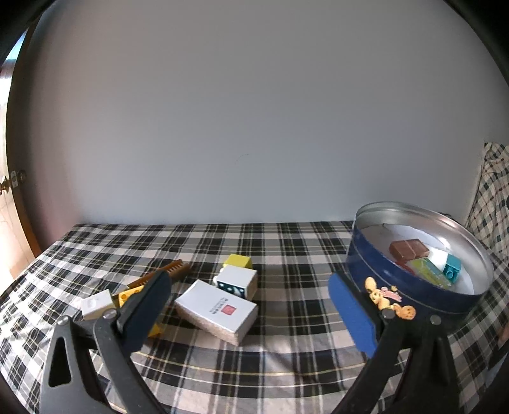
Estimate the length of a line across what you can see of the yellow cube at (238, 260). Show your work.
Real span ~ 3.3 cm
Endpoints: (225, 260), (251, 261)
Span in pixels = sqrt((251 - 225)**2 + (261 - 260)**2) = 26 px
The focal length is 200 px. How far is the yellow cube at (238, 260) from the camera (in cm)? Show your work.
Depth = focal length * real span / span in pixels = 200 * 3.3 / 26 = 25.4 cm
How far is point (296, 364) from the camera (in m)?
0.133
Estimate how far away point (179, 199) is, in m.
0.382
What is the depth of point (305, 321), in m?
0.178
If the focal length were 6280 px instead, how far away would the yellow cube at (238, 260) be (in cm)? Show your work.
Depth = focal length * real span / span in pixels = 6280 * 3.3 / 26 = 797.1 cm
